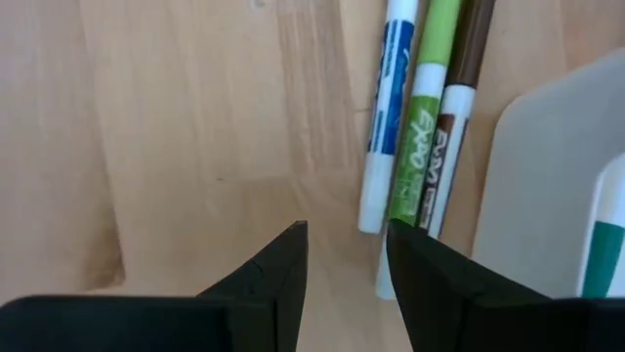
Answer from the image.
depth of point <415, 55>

around 12.2 cm

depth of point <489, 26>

around 11.7 cm

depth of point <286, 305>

around 6.8 cm

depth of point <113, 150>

around 11.5 cm

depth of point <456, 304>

around 6.2 cm

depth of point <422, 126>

around 11.5 cm

